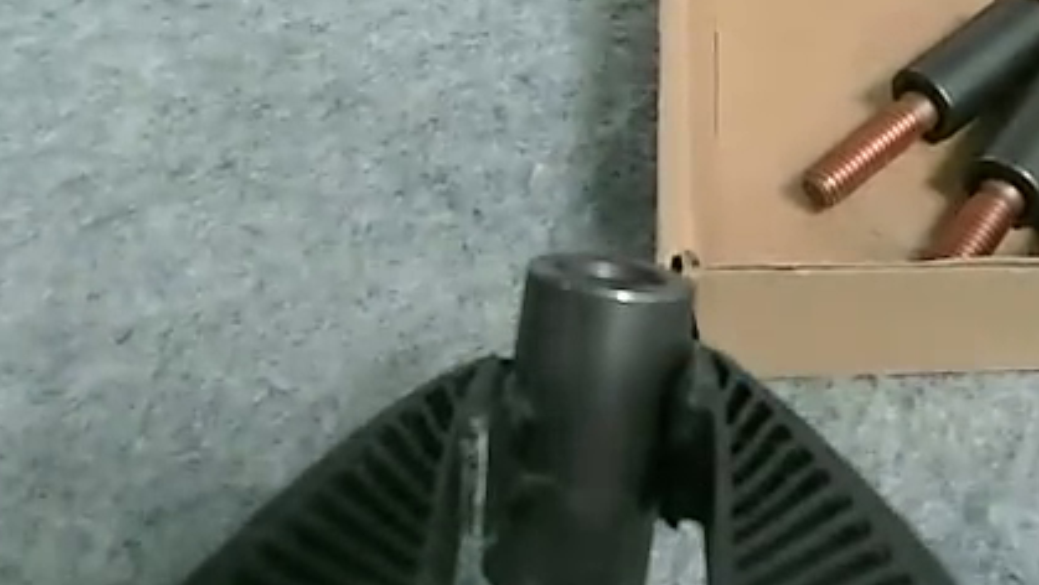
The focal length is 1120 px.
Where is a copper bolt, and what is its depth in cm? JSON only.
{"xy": [896, 127], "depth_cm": 23.2}
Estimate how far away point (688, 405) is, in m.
0.117
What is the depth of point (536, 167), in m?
0.254
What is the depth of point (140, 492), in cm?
21.5
